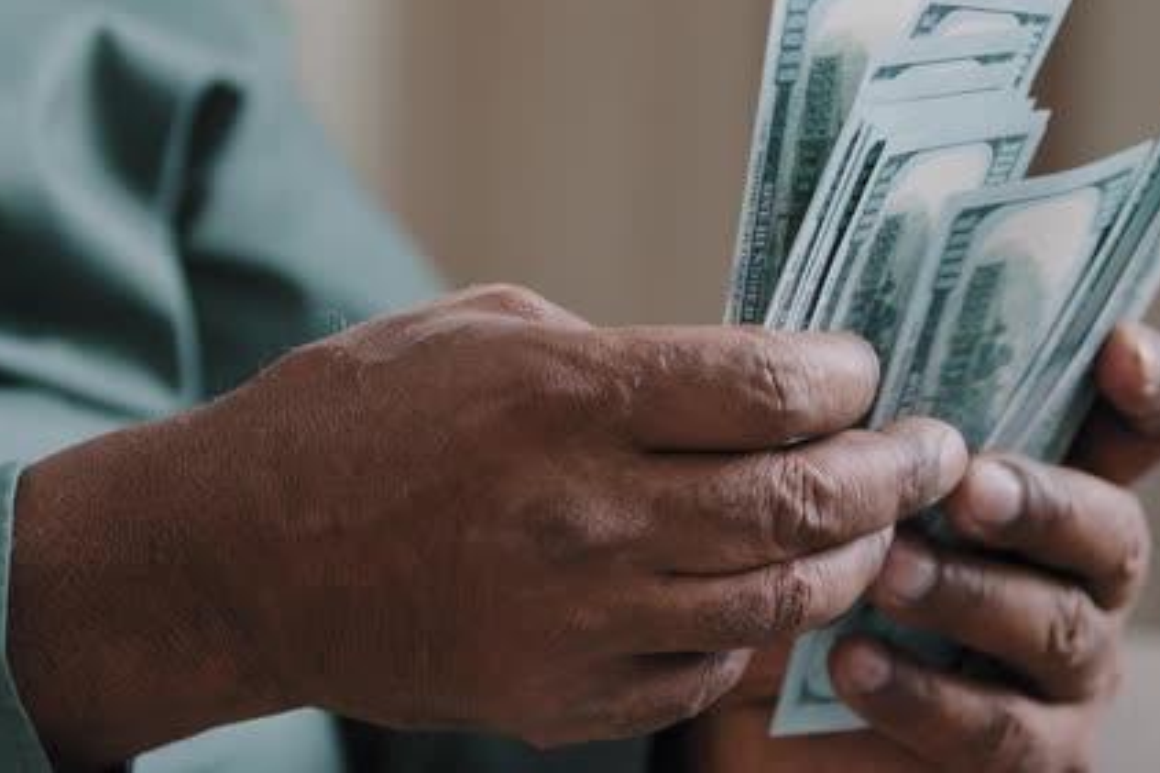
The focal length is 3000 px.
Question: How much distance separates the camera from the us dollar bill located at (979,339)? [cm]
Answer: ~60.4 cm

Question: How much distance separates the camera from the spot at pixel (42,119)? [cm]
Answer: ~75.0 cm

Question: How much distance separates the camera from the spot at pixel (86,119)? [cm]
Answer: ~77.2 cm

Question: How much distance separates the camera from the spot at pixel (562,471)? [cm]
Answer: ~50.8 cm

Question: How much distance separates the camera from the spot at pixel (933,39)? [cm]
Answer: ~54.9 cm

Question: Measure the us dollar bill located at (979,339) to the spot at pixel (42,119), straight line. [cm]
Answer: ~26.8 cm

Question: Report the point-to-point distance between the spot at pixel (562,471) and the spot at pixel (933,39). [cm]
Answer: ~11.0 cm

